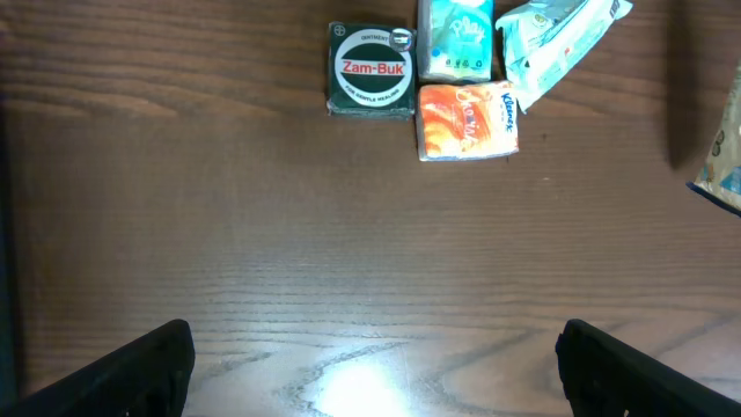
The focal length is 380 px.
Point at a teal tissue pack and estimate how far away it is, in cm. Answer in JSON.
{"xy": [454, 28], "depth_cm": 26.7}
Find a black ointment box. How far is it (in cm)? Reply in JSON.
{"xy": [372, 48], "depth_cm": 26.9}
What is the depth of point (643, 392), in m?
0.064
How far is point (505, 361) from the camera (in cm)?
31.4
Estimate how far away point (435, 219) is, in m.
0.303
